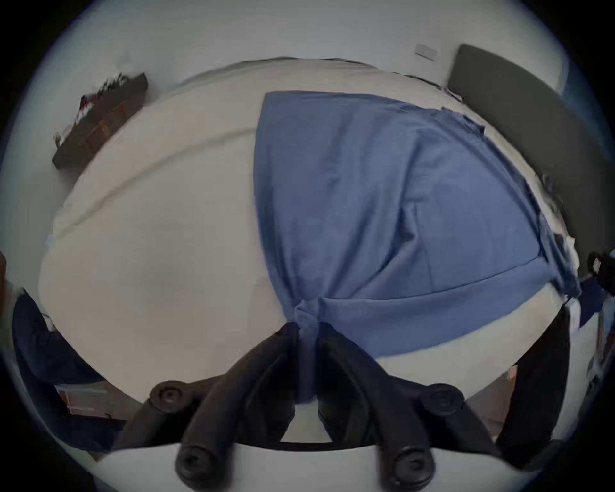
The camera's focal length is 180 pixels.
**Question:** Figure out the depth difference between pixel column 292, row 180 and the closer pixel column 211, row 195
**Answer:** 1.1 in.

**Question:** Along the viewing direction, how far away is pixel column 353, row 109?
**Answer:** 10.4 in.

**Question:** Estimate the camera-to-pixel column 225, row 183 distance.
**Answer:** 6.9 in.

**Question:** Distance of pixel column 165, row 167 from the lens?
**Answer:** 7.7 in.

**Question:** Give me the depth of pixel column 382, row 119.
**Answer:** 10.1 in.

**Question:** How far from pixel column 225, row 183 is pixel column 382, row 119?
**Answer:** 11.2 in.

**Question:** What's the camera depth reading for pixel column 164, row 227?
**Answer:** 6.0 in.

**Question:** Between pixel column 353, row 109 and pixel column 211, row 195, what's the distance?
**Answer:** 11.3 in.

